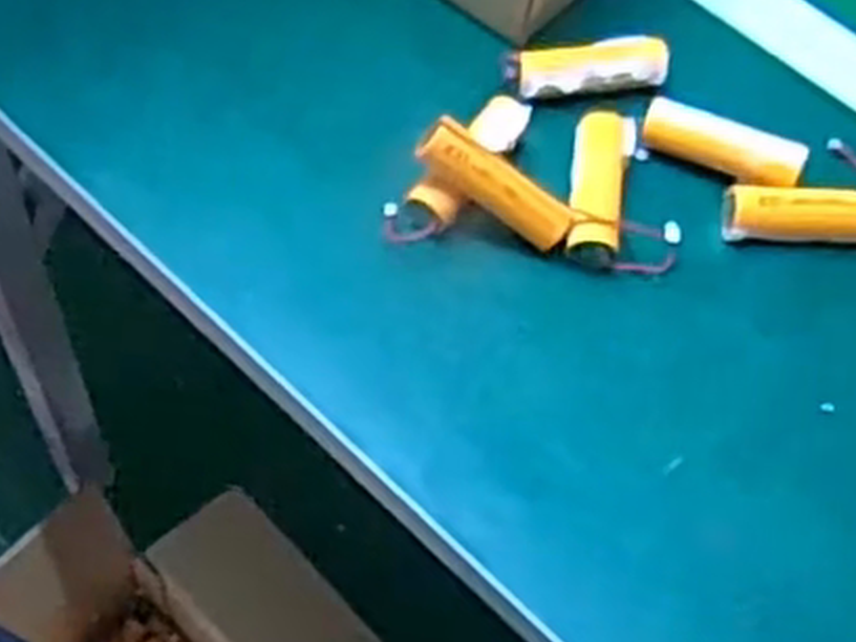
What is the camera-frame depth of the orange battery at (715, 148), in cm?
55.6
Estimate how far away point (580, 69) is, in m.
0.573
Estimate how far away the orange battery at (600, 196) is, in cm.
54.9
